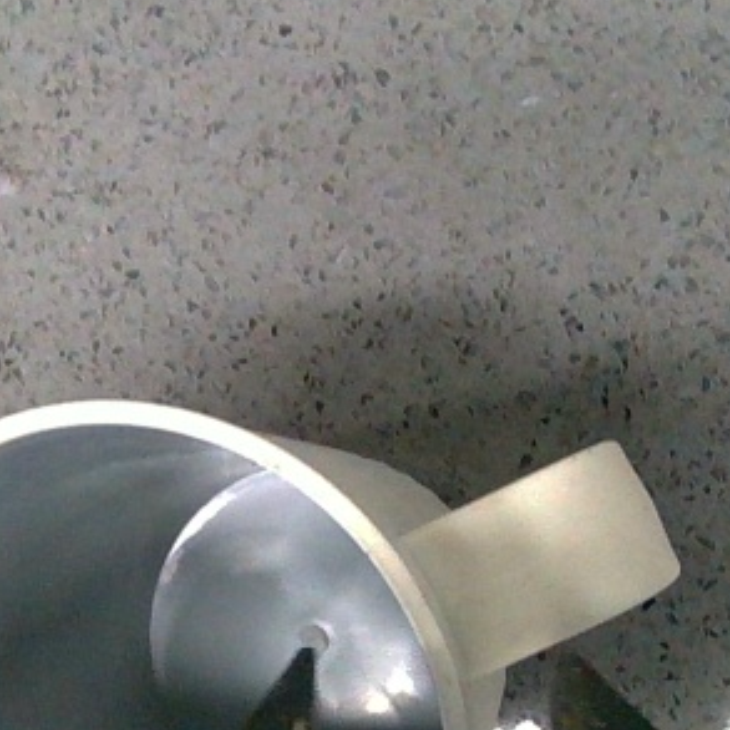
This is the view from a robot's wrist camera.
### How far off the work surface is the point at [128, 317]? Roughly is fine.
~0 mm.

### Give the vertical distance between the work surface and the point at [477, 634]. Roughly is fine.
~84 mm.

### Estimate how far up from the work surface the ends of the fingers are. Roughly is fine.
~94 mm.

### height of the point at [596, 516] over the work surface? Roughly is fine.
~82 mm.

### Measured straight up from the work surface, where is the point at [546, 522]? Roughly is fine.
~83 mm.

